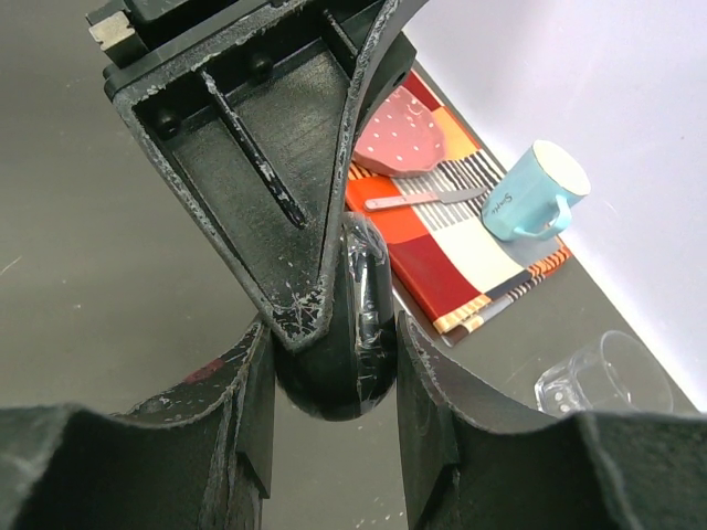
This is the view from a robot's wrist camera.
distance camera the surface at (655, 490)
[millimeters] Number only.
31
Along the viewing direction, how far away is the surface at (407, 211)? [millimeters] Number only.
500
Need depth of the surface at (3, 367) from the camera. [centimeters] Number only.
25.5
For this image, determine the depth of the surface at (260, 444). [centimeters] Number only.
10.1
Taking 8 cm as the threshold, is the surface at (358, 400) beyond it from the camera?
yes
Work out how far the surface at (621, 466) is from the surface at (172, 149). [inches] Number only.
4.9
